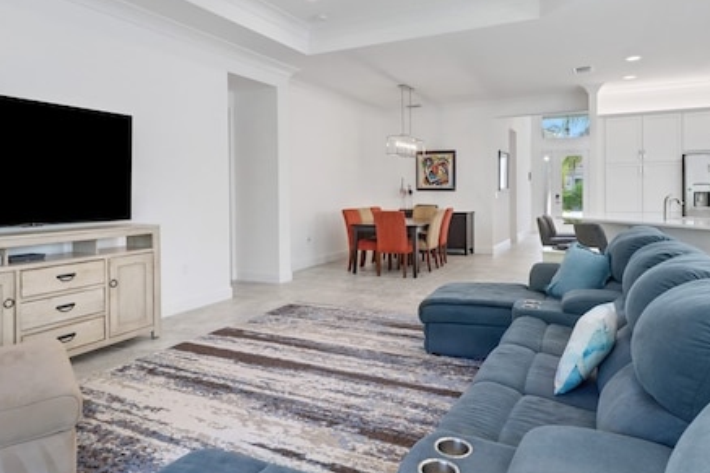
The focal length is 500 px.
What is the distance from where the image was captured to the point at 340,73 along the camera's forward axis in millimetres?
6766

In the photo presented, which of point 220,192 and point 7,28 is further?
point 220,192

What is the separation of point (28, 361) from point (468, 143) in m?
8.25

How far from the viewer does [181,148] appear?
16.3ft

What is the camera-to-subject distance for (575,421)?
5.53ft

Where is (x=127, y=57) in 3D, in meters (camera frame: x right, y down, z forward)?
(-2.00, -1.57, 4.35)

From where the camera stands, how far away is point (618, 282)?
124 inches

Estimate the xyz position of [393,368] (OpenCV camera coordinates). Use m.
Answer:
(0.26, 0.88, 3.38)

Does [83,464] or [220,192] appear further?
[220,192]

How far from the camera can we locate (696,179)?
7.15 meters

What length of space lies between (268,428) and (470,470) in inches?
58.9

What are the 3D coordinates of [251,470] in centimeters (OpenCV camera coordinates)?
(-30, 66, 145)

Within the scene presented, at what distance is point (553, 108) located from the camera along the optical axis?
27.2 feet

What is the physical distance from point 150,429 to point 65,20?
319cm

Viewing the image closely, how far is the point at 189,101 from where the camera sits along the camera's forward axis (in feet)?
16.5

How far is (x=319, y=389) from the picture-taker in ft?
10.00

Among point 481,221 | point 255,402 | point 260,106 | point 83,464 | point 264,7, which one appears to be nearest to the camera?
point 83,464

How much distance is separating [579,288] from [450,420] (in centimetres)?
191

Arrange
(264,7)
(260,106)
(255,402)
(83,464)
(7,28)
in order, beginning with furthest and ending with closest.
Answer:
(260,106)
(264,7)
(7,28)
(255,402)
(83,464)

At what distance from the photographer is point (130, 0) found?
408 cm

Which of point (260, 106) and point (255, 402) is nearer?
point (255, 402)

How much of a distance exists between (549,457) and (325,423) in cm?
159

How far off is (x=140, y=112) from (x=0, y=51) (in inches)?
46.7
